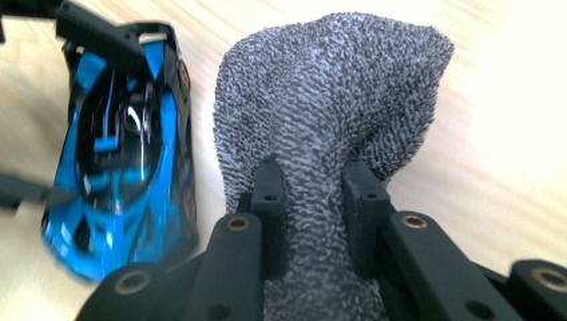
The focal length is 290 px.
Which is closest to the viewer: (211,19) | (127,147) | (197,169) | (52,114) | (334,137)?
(334,137)

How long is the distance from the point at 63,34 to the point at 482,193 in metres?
0.236

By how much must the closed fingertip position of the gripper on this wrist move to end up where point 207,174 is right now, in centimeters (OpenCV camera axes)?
(-5.3, 0.2, 5.7)

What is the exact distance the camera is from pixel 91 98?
0.162 meters

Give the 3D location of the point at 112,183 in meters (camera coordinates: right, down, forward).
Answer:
(-0.085, 0.012, 0.145)

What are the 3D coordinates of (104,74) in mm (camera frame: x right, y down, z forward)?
(-104, -50, 169)

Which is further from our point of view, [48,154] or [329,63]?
[48,154]

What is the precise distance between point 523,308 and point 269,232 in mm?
48

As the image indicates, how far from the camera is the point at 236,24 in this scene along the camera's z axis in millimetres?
225

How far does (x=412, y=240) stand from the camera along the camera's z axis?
0.057 m

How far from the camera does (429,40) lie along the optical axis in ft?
0.288

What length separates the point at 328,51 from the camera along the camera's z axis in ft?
0.279

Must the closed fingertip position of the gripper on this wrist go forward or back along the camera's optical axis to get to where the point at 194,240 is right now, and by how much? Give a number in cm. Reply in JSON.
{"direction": "forward", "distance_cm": 3.8}

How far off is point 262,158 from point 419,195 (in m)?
0.107

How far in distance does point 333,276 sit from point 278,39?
0.079 metres

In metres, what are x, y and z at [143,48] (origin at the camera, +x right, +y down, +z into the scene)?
(-0.085, -0.068, 0.176)

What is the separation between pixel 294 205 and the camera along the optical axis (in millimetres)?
74

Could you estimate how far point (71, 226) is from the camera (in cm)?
13.9

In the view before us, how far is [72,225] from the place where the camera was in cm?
14.0

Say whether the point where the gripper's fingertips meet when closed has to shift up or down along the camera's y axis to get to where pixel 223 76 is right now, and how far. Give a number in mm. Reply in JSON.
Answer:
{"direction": "up", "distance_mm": 37}

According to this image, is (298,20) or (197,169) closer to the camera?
(197,169)

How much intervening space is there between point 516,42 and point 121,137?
265 millimetres

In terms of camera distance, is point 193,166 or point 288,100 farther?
point 193,166

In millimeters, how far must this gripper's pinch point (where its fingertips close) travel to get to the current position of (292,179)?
36

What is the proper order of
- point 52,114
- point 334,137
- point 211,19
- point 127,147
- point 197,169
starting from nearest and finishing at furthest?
point 334,137
point 127,147
point 197,169
point 52,114
point 211,19

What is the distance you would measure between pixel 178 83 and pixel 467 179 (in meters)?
0.177

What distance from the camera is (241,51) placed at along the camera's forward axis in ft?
0.347
